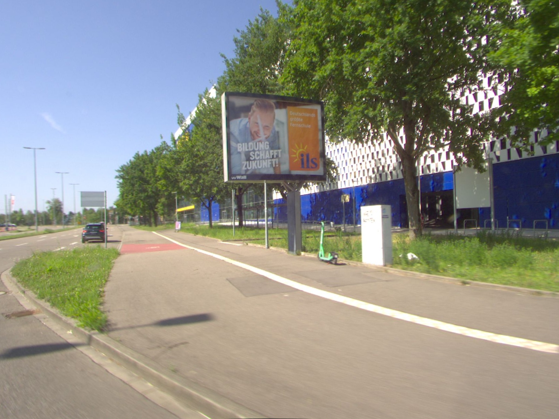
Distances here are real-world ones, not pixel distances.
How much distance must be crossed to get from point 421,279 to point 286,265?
3625mm

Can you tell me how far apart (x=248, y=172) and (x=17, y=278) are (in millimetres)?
7085

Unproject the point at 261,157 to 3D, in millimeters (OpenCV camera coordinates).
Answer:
(-633, -1681, 11695)

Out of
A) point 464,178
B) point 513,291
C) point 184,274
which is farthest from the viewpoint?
point 464,178

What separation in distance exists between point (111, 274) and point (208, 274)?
8.83 ft

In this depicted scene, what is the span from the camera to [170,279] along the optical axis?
7944 mm

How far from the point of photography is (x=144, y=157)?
64.0m

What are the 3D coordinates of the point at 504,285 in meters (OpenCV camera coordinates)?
(4.06, 1.32, 6.35)

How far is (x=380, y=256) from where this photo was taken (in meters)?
8.49

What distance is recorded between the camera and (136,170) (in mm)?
62908

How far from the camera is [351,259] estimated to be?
383 inches

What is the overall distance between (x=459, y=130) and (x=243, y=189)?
2850cm

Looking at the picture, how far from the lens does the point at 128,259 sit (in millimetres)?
12504

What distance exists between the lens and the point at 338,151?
136ft

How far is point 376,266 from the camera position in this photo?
8546 mm

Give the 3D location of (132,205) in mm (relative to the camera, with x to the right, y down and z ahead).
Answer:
(-31002, -861, 70907)

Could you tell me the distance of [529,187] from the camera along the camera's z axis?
77.3 ft

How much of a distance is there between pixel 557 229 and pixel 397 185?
1333cm

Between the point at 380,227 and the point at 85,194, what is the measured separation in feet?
45.2

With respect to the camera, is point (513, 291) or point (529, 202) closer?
point (513, 291)

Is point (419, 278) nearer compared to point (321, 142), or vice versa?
point (419, 278)

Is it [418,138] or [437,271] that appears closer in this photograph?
[437,271]

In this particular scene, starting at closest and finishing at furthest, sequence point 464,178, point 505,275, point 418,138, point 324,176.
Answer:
point 505,275 → point 324,176 → point 418,138 → point 464,178
